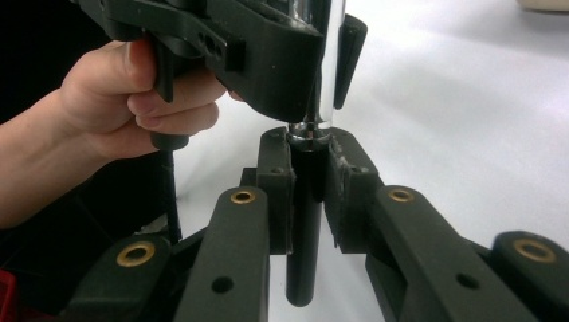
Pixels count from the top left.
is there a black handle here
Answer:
Yes.
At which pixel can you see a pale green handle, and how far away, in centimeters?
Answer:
No pale green handle in view.
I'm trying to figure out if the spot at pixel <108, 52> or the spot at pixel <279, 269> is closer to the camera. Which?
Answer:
The spot at pixel <108, 52>.
